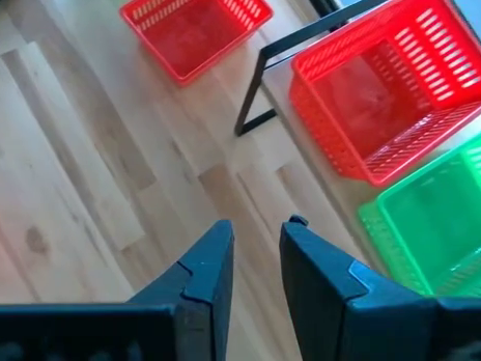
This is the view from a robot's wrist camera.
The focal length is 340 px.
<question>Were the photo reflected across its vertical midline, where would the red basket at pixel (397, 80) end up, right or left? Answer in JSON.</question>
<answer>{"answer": "left"}</answer>
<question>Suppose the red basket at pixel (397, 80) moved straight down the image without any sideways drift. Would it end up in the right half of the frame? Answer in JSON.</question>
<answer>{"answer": "yes"}</answer>
